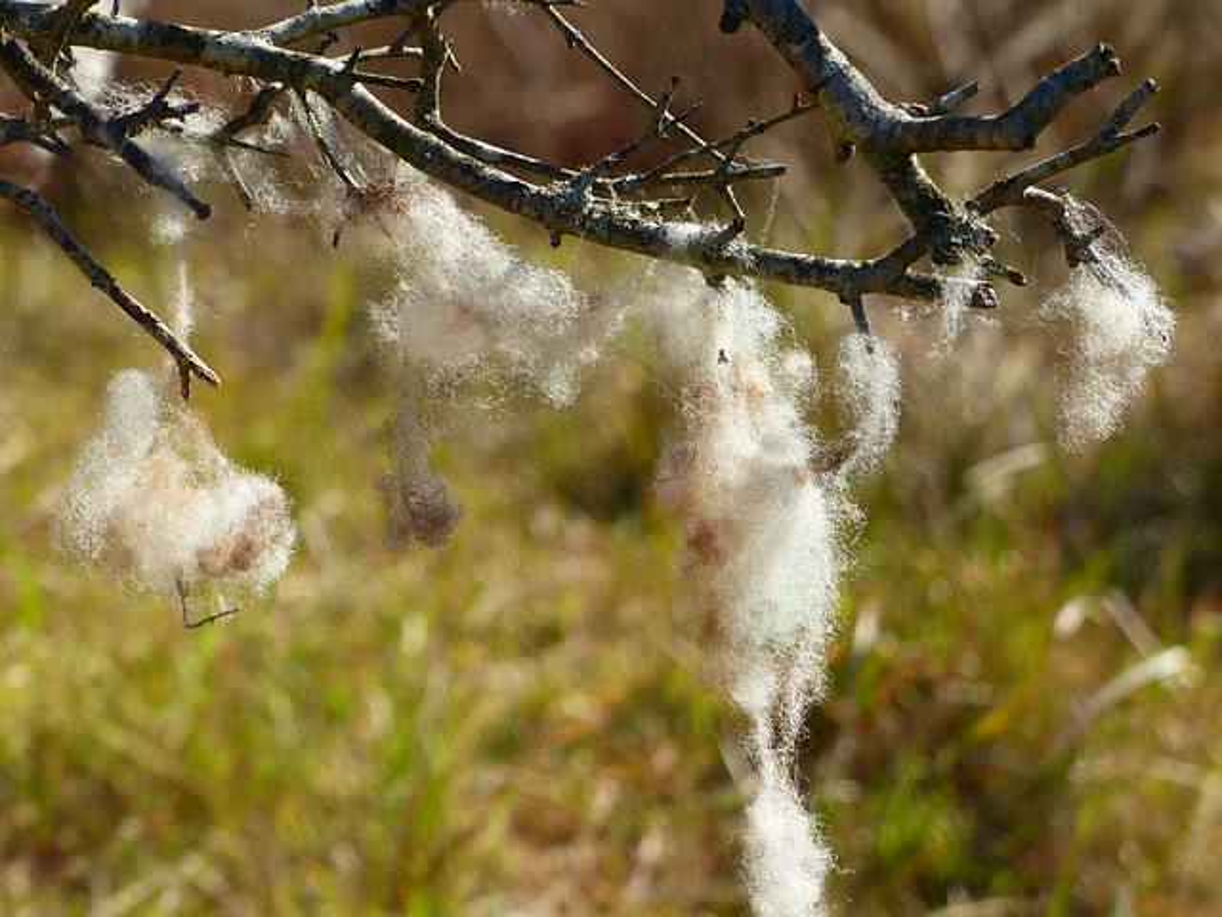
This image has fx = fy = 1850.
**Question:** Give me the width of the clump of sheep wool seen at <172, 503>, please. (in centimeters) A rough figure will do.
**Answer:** 7

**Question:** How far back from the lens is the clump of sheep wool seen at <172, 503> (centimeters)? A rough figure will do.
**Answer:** 52

